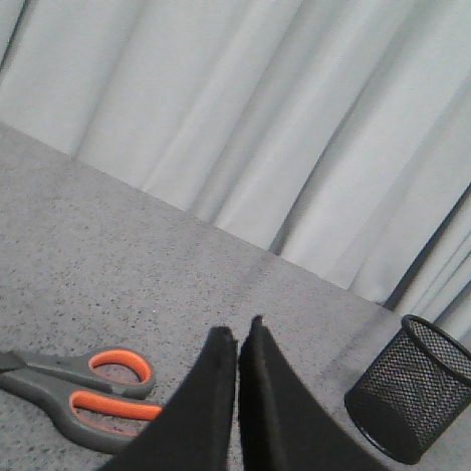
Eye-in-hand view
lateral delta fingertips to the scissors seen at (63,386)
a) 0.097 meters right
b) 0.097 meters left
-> b
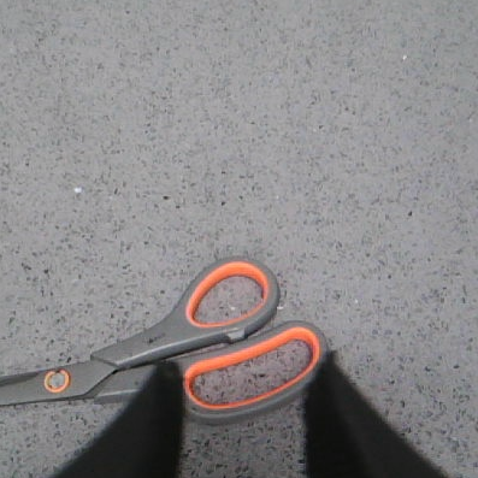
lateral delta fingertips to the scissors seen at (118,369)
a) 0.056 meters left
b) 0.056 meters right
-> a
